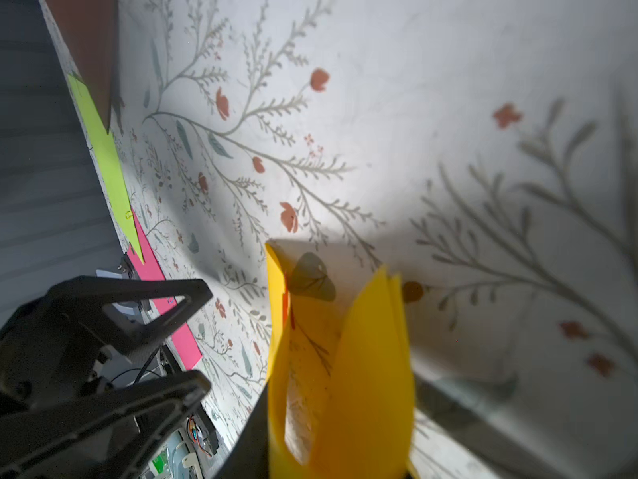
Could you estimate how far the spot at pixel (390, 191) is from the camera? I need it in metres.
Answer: 0.07 metres
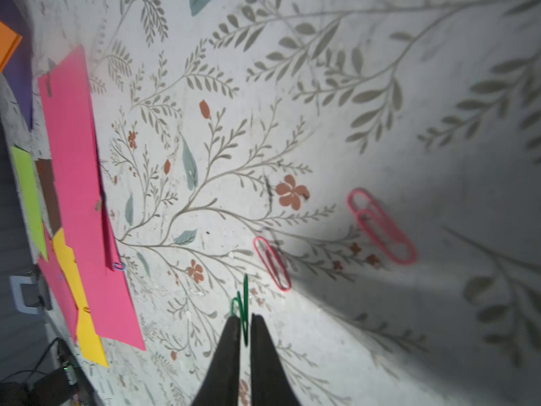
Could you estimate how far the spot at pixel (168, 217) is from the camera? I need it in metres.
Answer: 0.15 metres
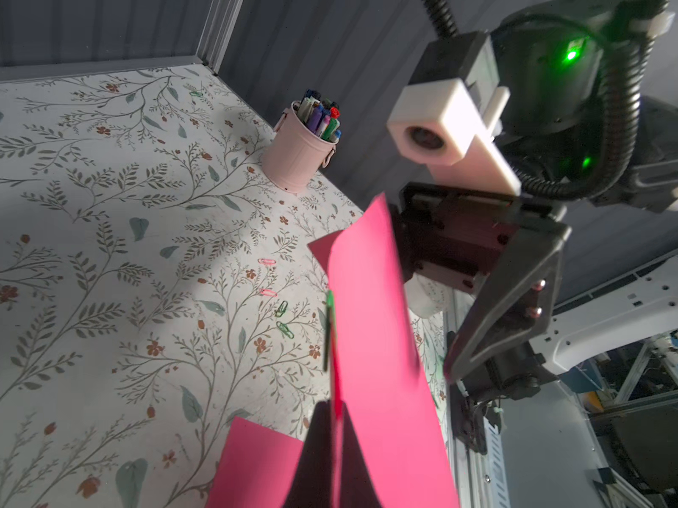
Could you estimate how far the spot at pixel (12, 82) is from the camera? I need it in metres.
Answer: 0.31 metres
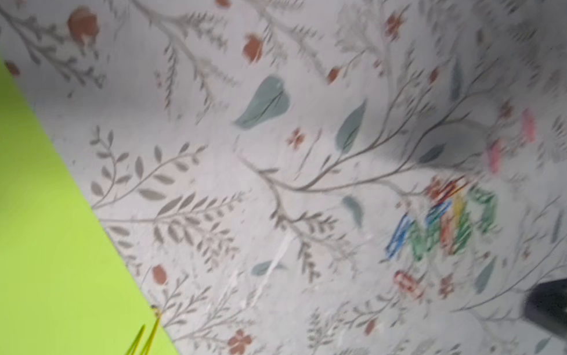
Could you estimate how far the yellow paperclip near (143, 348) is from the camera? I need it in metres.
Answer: 0.17 metres
